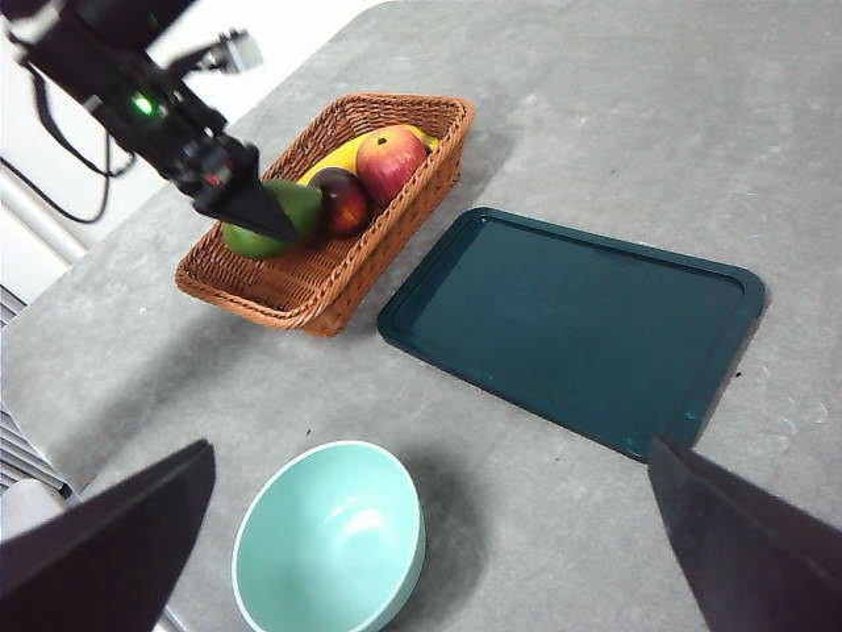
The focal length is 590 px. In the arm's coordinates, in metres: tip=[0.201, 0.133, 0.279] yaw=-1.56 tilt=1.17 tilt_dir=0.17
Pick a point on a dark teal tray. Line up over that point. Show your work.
Dark teal tray: at (571, 323)
Going straight down, the gripper lands: below the picture
Offset right in the picture ≈ 0.023 m
Offset up in the picture ≈ 0.242 m
Picture right, in the arm's axes = (cos(yaw), sin(yaw)) = (cos(-1.56), sin(-1.56)) = (0.011, -1.000)
Picture up, in the arm's axes = (-sin(yaw), cos(yaw)) = (1.000, 0.011)
Move = offset right × picture right + offset up × picture up = 0.023 × (0.011, -1.000) + 0.242 × (1.000, 0.011) = (0.242, -0.020) m
New position = tip + move = (0.201, 0.133) + (0.242, -0.020) = (0.443, 0.113) m
Length of the move = √(0.242² + (-0.020)²) = 0.243 m
Lined up already (within 0.02 m)? 0.243 ≥ 0.02, so no
